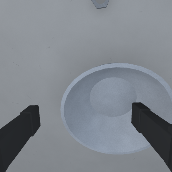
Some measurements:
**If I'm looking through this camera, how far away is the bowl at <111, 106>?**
0.135 m

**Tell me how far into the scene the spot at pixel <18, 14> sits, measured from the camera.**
0.110 m

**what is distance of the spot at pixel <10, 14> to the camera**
0.111 m

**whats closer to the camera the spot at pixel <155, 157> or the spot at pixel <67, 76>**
the spot at pixel <67, 76>

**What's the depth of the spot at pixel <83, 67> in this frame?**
0.124 m

